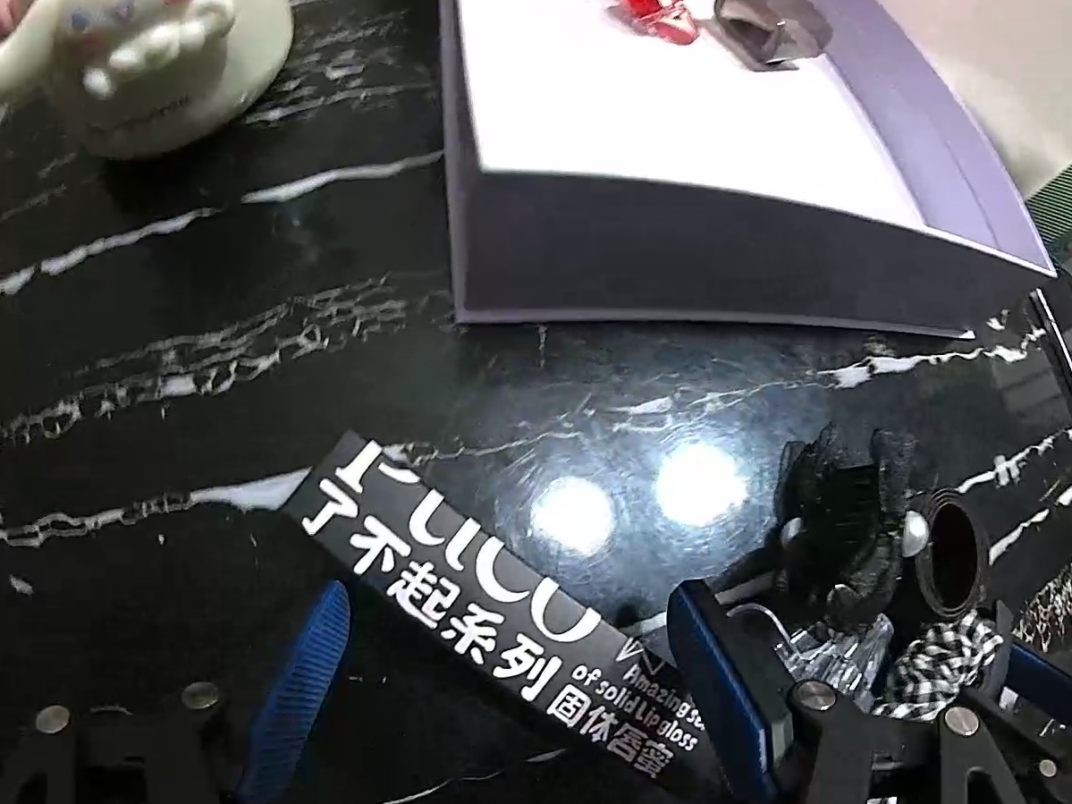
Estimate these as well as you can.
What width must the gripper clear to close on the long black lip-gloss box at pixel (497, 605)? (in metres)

That'd be about 0.027 metres.

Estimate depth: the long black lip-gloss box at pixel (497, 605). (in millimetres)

Estimated at 121 millimetres.

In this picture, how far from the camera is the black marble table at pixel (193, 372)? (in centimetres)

Maybe 13.6 centimetres.

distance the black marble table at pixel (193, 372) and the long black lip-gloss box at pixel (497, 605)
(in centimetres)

roughly 10.4 centimetres

